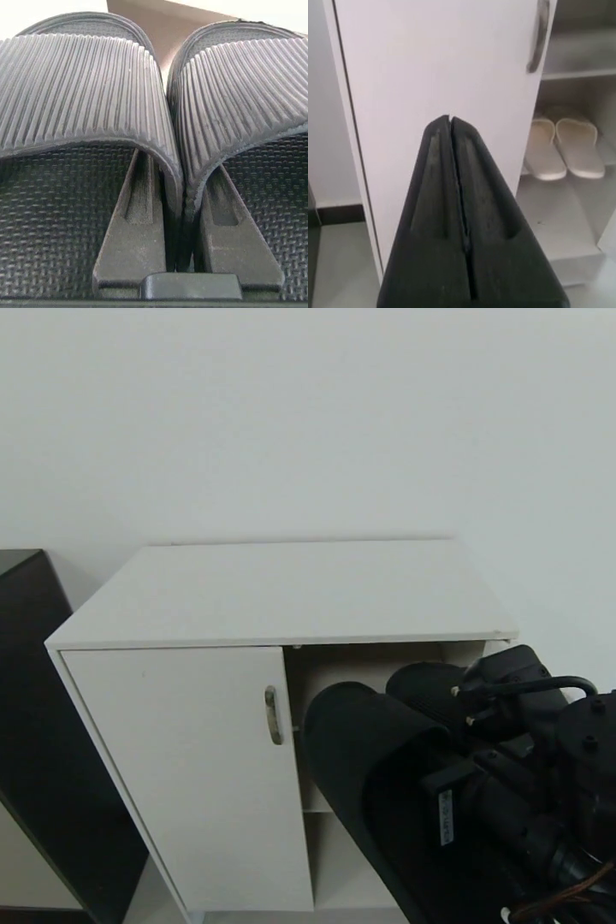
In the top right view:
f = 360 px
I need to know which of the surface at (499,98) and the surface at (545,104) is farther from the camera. the surface at (545,104)
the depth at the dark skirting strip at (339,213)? 925 mm
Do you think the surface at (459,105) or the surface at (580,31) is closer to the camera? the surface at (459,105)
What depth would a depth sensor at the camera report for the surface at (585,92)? 808 mm
